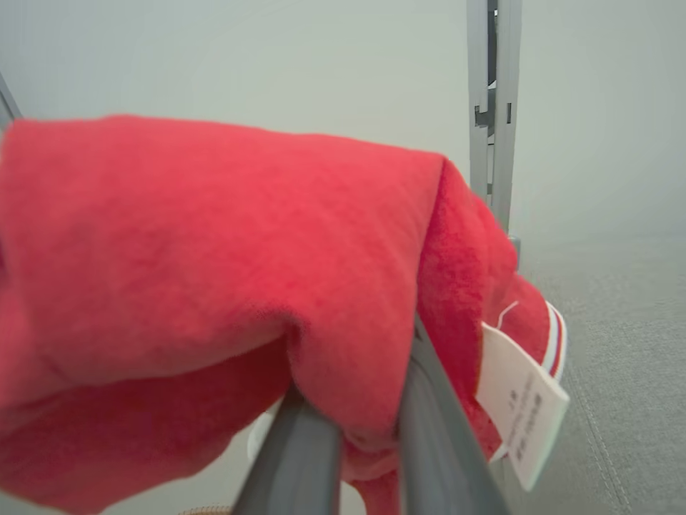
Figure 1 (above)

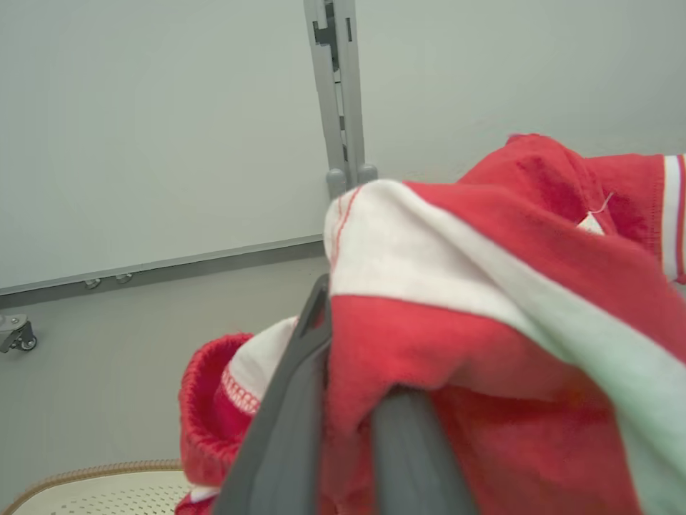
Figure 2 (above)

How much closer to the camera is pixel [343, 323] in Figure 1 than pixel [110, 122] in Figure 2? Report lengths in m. 0.567
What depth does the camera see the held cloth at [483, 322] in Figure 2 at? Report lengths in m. 0.073
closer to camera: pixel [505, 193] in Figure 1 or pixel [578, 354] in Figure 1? pixel [578, 354] in Figure 1
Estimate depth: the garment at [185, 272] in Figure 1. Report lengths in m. 0.060
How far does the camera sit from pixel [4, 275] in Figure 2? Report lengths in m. 0.803
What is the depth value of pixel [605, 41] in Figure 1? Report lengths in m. 0.538
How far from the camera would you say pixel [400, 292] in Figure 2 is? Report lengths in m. 0.079
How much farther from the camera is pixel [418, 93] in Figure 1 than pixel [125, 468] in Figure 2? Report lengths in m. 0.235
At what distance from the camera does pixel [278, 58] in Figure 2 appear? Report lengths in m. 0.607
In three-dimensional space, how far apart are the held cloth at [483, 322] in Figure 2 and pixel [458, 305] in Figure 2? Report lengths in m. 0.006
